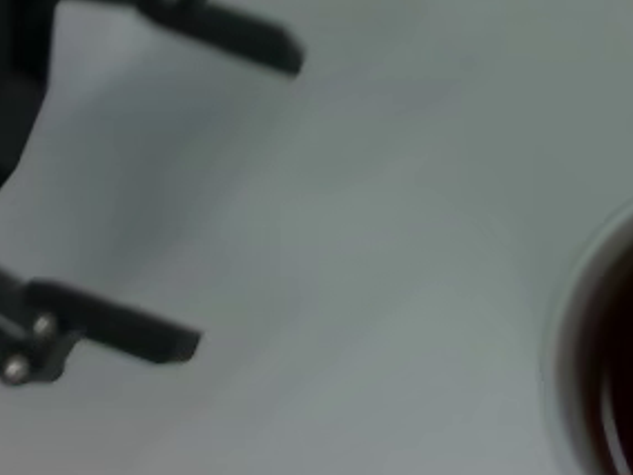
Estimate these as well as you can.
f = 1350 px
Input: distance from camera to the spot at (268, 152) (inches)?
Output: Approximately 14.6 in
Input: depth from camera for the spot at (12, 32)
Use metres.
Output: Approximately 0.257 m
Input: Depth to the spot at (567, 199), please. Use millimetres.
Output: Approximately 339 mm
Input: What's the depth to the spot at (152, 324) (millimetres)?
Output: Approximately 265 mm
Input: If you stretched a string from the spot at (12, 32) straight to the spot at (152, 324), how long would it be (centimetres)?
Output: Approximately 6.0 cm
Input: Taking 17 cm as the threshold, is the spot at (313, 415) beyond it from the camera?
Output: Yep
